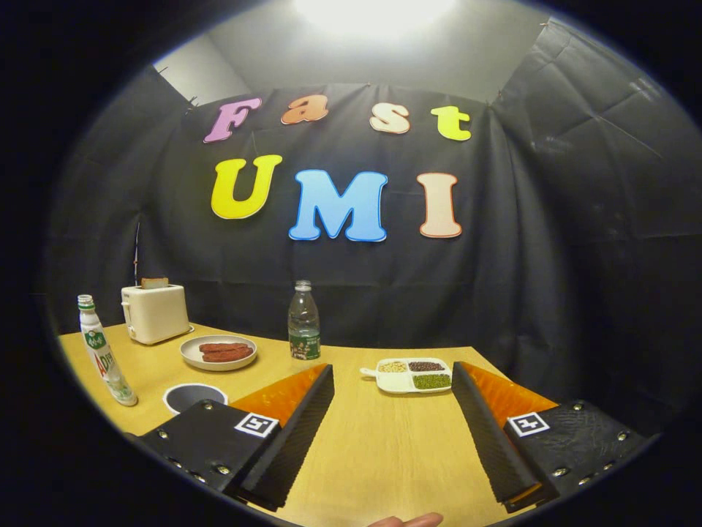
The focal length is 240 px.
Seen from the camera, point 210,171 lies at a depth of 89.5cm.
From the viewpoint of this photo, point 435,120 is 86.9cm away.
The estimated distance from point 269,347 to point 362,449 is 47.4cm.
The camera sees point 394,235 at a depth of 83.9cm.
In this image, the depth of point 269,347 is roughly 62.0cm.
